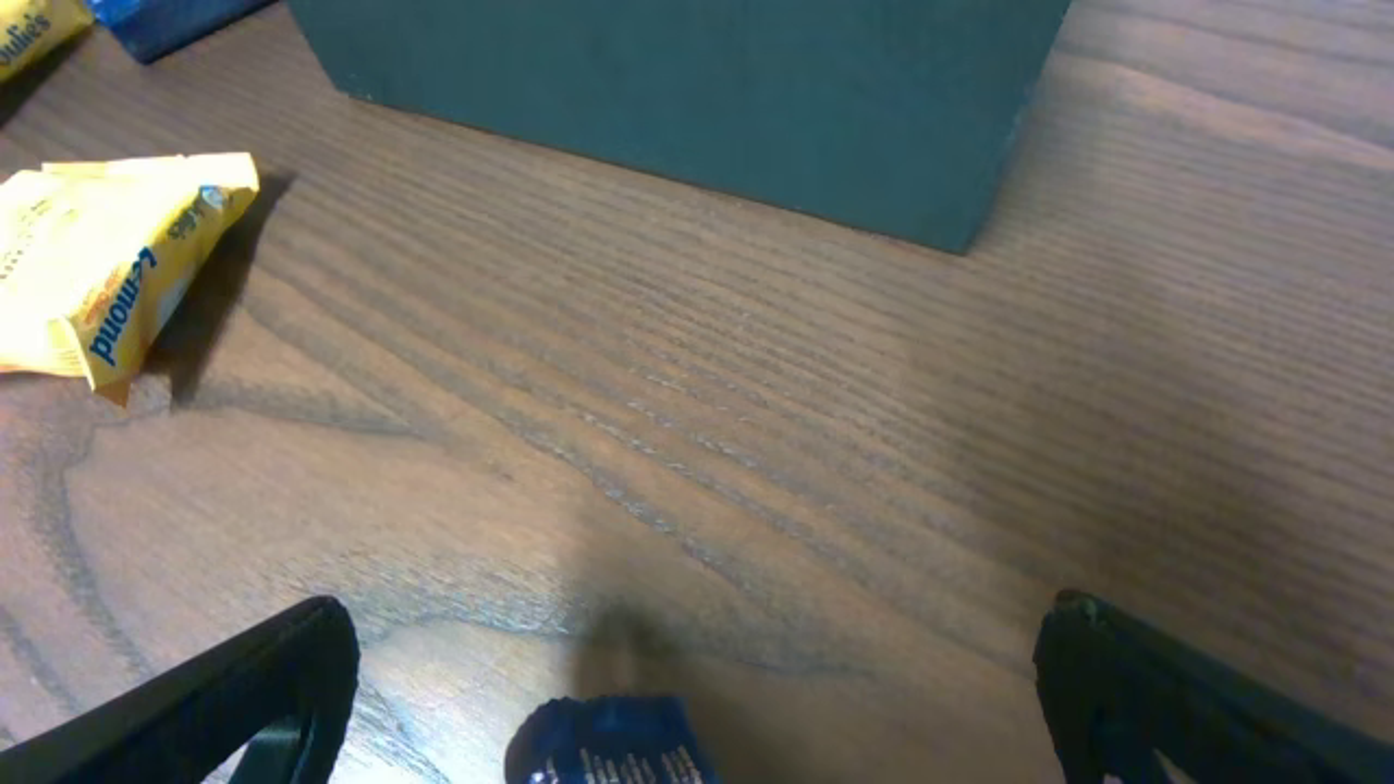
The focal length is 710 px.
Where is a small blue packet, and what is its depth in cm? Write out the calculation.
Pixel: (613, 739)
Edges: (512, 740), (695, 740)
Size in pixels = 695 - 512 = 183 px
True size ≈ 3.2 cm
Distance from the camera = focal length · true size / size in pixels = 710 · 3.2 / 183 = 12.4 cm
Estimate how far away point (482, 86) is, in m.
0.20
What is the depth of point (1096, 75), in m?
0.21
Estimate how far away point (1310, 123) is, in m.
0.20
